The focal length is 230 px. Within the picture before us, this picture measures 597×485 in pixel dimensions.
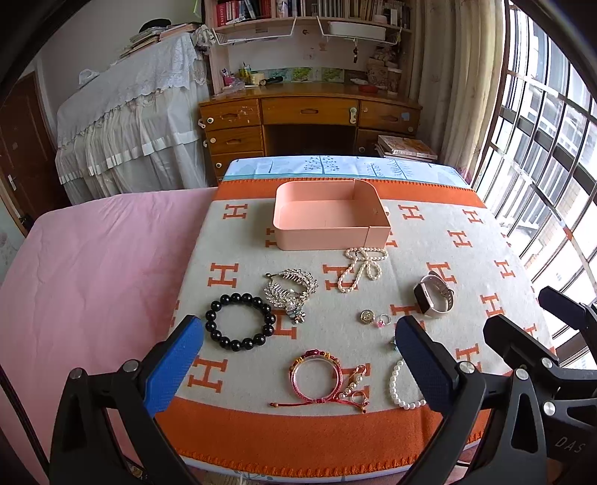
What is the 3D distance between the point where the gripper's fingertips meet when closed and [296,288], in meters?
0.185

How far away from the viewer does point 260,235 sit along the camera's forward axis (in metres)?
0.383

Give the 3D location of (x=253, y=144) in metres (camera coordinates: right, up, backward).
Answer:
(-0.240, 0.597, -1.154)

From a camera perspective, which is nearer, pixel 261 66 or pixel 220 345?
pixel 220 345

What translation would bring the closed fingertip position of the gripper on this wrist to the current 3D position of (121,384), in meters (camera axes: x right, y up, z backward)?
(-0.060, -0.010, 0.079)

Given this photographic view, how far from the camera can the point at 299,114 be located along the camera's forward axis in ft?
3.290

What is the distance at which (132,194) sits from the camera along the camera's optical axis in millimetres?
735

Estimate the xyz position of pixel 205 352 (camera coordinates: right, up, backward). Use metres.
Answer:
(-0.117, -0.126, -0.256)

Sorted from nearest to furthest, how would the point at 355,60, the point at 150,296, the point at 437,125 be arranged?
the point at 150,296 → the point at 437,125 → the point at 355,60

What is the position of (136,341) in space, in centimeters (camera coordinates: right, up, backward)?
(-34.3, -19.0, -37.6)

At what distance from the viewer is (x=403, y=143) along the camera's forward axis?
0.875 meters

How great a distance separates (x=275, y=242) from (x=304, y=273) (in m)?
0.078

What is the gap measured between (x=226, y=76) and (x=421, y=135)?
1228mm

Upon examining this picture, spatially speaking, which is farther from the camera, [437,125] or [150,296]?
[437,125]

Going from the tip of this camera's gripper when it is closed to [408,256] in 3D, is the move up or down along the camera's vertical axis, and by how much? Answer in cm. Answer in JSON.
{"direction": "up", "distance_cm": 3.0}

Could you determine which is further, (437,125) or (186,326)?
(437,125)

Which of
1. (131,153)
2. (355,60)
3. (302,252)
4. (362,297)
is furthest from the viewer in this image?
(131,153)

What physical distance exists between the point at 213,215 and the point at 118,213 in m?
0.574

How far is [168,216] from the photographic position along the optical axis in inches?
24.49

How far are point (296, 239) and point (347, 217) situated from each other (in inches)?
4.74

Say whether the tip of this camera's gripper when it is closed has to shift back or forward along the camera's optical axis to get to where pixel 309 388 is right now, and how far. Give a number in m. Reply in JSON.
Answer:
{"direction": "forward", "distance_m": 0.096}

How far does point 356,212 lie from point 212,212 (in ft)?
0.912

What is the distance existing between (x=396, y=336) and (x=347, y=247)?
254mm

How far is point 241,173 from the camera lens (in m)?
0.523

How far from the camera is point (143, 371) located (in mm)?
61

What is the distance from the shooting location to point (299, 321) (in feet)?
0.924

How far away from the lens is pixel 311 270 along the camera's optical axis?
1.095 feet
